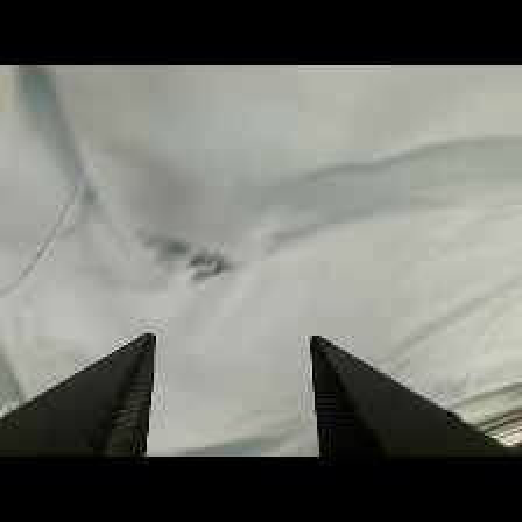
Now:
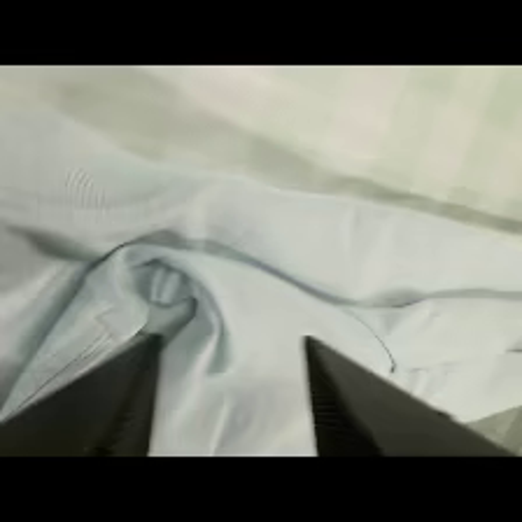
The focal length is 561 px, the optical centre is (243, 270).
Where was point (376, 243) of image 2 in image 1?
out of view
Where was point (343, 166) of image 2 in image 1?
out of view
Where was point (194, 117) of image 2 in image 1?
out of view
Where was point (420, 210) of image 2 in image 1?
out of view
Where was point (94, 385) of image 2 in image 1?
on the gripper
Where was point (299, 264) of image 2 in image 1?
out of view
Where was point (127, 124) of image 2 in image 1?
out of view
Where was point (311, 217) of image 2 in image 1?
out of view
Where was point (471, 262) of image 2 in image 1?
out of view
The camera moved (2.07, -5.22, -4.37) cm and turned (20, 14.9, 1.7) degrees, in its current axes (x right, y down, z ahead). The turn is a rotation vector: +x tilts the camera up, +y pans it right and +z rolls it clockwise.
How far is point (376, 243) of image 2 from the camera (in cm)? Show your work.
Match in image 1: out of view, so can't triangulate
Depth: about 31.3 cm
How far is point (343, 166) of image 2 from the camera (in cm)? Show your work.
Match in image 1: out of view, so can't triangulate
Depth: about 27.1 cm
